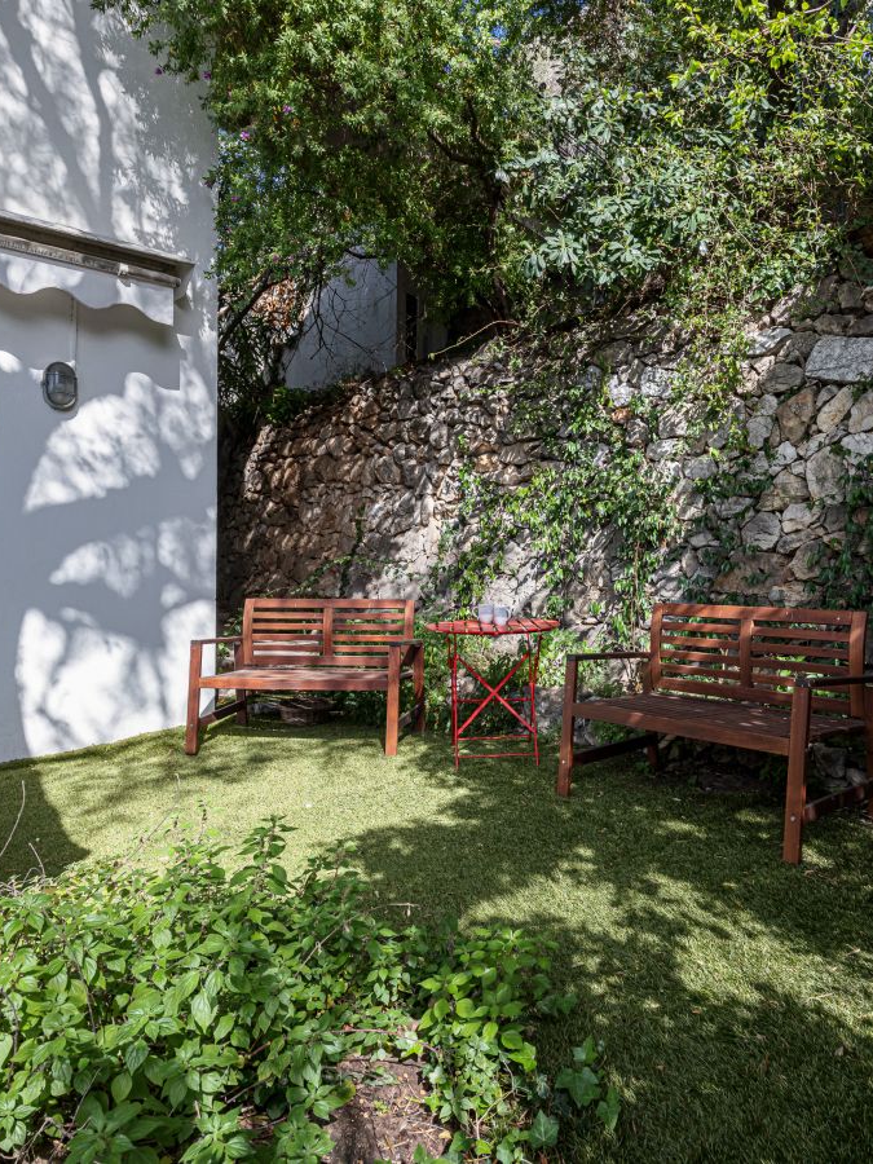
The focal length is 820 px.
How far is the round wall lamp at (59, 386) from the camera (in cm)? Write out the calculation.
Opposite edges: (60, 361), (60, 412)
Actual span ≈ 30.3 cm
Apparent span = 412 − 361 = 51 px
Depth = focal length × actual span / apparent span = 820 × 30.3 / 51 = 487.2 cm
